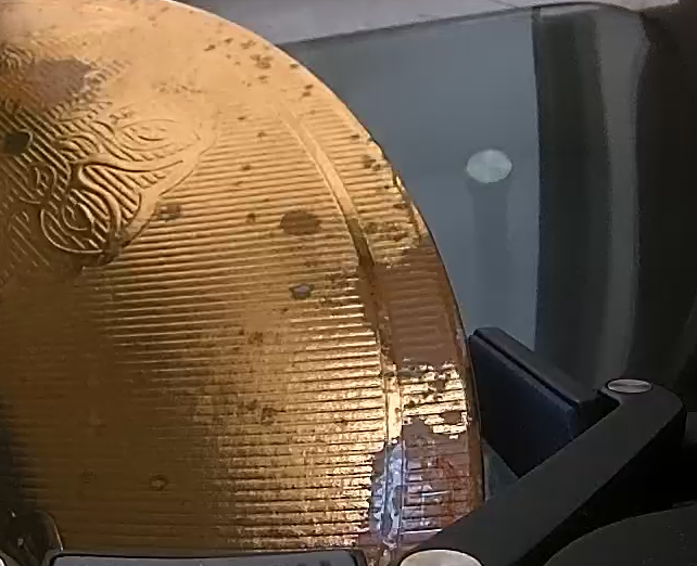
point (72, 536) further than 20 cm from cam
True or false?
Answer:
False
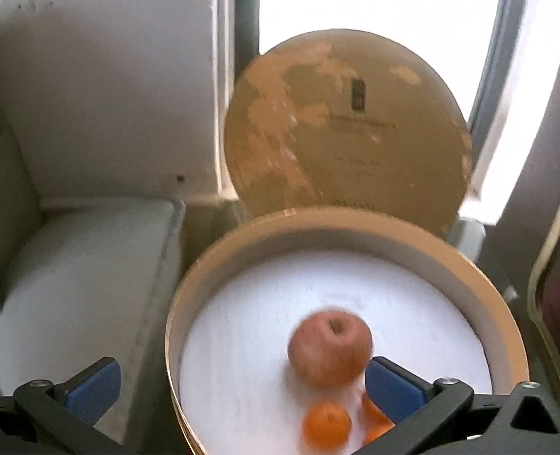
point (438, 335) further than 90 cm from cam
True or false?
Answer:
False
